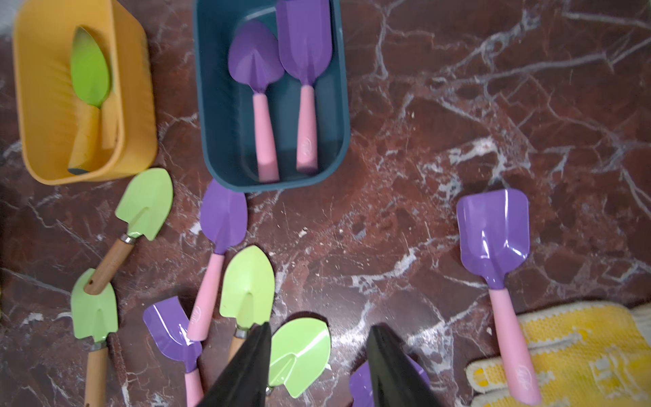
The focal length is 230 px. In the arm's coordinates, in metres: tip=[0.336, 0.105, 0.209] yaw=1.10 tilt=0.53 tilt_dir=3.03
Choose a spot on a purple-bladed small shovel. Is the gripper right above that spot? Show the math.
Purple-bladed small shovel: at (224, 216)
Going straight down, the gripper lands at: (351, 252)
Error right in the image: about -0.174 m
Error up in the image: about 0.039 m
Image right, in the arm's axes = (cos(yaw), sin(yaw)) = (cos(1.10), sin(1.10)) = (0.454, 0.891)
Image up, in the arm's axes = (-sin(yaw), cos(yaw)) = (-0.891, 0.454)
Move = error right * image right + error up * image up = -0.174 * (0.454, 0.891) + 0.039 * (-0.891, 0.454) = (-0.114, -0.137) m
Goal = tip + move = (0.336, 0.105) + (-0.114, -0.137) = (0.222, -0.032) m
Length of the move = sqrt((-0.114)^2 + (-0.137)^2) = 0.178 m
Lined up (within 0.02 m)? 0.178 >= 0.02, so no
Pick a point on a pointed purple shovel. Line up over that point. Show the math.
Pointed purple shovel: at (256, 70)
Going straight down, the gripper lands at: (351, 252)
Error right in the image: about -0.119 m
Error up in the image: about 0.216 m
Image right, in the arm's axes = (cos(yaw), sin(yaw)) = (cos(1.10), sin(1.10)) = (0.454, 0.891)
Image up, in the arm's axes = (-sin(yaw), cos(yaw)) = (-0.891, 0.454)
Move = error right * image right + error up * image up = -0.119 * (0.454, 0.891) + 0.216 * (-0.891, 0.454) = (-0.246, -0.008) m
Goal = tip + move = (0.336, 0.105) + (-0.246, -0.008) = (0.090, 0.097) m
Length of the move = sqrt((-0.246)^2 + (-0.008)^2) = 0.246 m
Lined up before the move (within 0.02 m)? 0.246 >= 0.02, so no
